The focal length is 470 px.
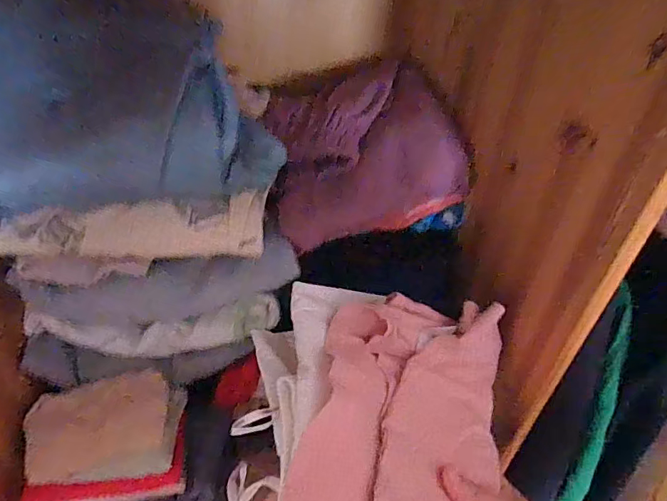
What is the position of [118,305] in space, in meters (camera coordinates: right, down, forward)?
(-0.220, 0.056, 0.476)

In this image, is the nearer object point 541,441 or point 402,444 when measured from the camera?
point 402,444

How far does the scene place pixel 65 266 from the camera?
414 mm

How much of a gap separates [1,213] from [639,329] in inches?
21.99

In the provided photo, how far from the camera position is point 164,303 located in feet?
1.579

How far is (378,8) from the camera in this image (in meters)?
0.619

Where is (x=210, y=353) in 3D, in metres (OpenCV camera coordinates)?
(-0.136, 0.114, 0.514)

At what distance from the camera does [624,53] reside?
0.932ft

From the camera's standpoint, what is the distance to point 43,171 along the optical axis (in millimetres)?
397

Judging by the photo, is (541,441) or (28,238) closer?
(28,238)

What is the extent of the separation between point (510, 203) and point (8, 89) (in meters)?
0.433

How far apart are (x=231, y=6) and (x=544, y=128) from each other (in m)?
0.427

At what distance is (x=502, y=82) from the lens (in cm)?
41.2

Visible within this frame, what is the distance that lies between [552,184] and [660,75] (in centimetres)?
11.1

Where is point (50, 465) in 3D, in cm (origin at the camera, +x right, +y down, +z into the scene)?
(-25.0, 19.0, 41.1)

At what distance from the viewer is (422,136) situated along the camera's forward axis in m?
0.483

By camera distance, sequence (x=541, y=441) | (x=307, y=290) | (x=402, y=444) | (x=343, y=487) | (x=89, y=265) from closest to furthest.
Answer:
(x=343, y=487)
(x=402, y=444)
(x=307, y=290)
(x=89, y=265)
(x=541, y=441)

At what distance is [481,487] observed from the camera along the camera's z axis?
1.185 ft

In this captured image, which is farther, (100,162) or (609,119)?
(100,162)

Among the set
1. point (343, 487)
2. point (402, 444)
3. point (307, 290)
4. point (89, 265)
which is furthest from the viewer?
point (89, 265)

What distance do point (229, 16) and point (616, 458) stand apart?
26.21 inches

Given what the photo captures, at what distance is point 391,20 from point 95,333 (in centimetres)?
53.5

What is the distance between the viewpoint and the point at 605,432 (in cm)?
45.6
